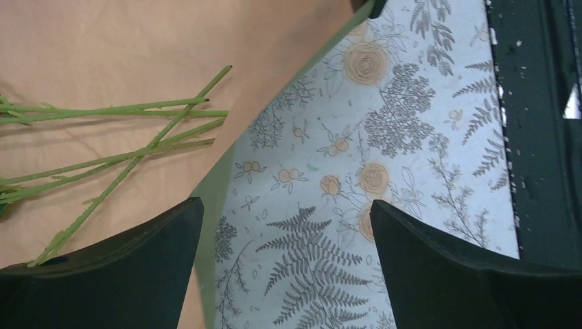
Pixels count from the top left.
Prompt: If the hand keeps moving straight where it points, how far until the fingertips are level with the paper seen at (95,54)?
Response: Something like 20.4 cm.

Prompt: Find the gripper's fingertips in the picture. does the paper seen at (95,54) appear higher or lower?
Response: In the picture, the paper seen at (95,54) appears higher than the gripper's fingertips.

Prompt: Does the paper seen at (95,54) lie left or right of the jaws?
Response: Left.

